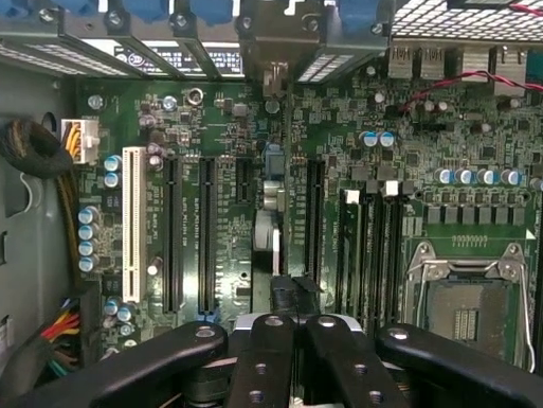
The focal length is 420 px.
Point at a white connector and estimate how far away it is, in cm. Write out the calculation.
Pixel: (133, 175)
Edge pixels: (133, 147), (135, 302)
Size in pixels = √((135 - 133)² + (302 - 147)²) = 155 px
Real size ≈ 8.5 cm
Distance = focal length · real size / size in pixels = 420 · 8.5 / 155 = 23.0 cm
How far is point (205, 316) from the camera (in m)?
0.24
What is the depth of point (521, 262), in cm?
25.1
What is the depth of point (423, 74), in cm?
22.7
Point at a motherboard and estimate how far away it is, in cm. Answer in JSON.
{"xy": [402, 204], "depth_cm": 24.0}
